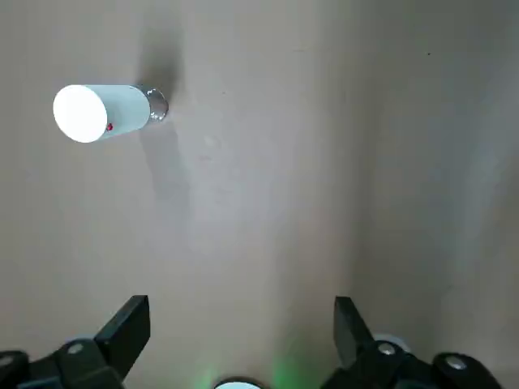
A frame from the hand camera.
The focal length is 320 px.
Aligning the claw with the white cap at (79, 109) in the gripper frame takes 185 mm to the left and 122 mm up.
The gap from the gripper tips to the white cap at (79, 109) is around 289 mm.
